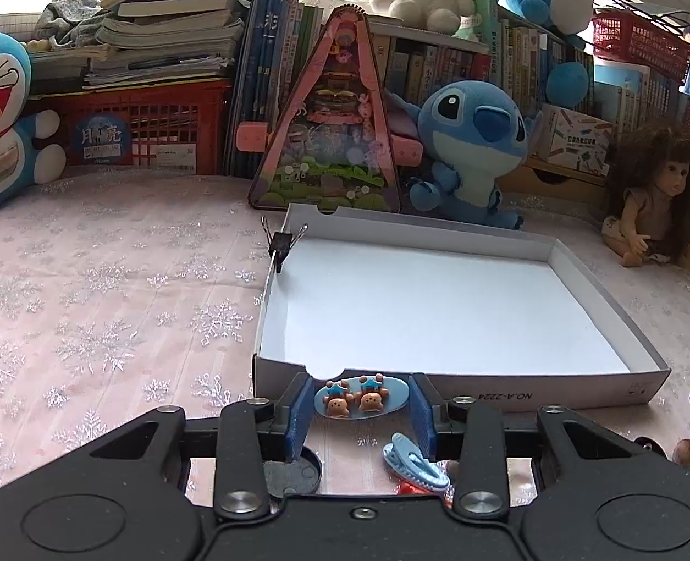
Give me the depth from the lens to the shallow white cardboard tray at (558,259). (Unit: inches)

16.3

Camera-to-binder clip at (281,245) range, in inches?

12.5

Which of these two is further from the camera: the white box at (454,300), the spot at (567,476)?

white box at (454,300)

